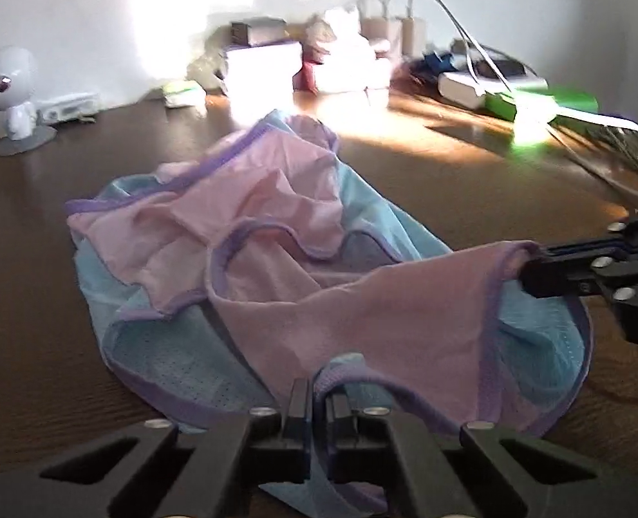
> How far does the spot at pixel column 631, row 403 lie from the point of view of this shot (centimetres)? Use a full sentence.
The camera sees the spot at pixel column 631, row 403 at a depth of 21.0 cm.
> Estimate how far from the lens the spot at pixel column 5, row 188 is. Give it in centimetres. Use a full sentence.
The spot at pixel column 5, row 188 sits 51.5 cm from the camera.
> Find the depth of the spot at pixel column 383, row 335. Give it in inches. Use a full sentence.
Relative to the camera, the spot at pixel column 383, row 335 sits at a depth of 8.2 in.
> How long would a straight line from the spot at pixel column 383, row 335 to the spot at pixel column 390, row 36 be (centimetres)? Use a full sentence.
Taking depth into account, the spot at pixel column 383, row 335 and the spot at pixel column 390, row 36 are 61.1 cm apart.
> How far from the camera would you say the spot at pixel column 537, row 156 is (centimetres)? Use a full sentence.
The depth of the spot at pixel column 537, row 156 is 53.4 cm.
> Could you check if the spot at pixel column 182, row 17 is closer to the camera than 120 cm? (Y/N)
Y
